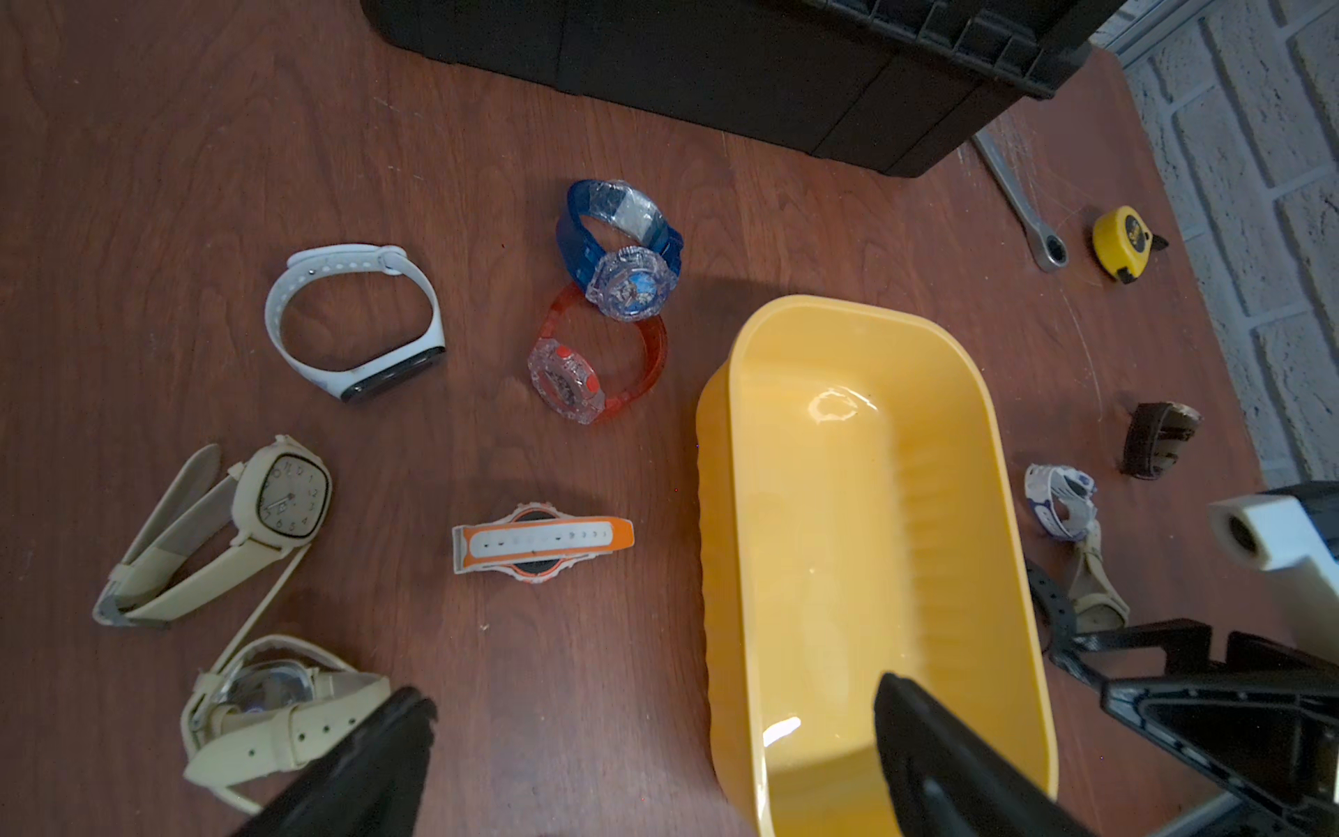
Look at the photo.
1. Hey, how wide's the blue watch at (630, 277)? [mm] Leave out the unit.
70
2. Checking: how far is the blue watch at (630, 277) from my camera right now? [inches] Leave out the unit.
8.6
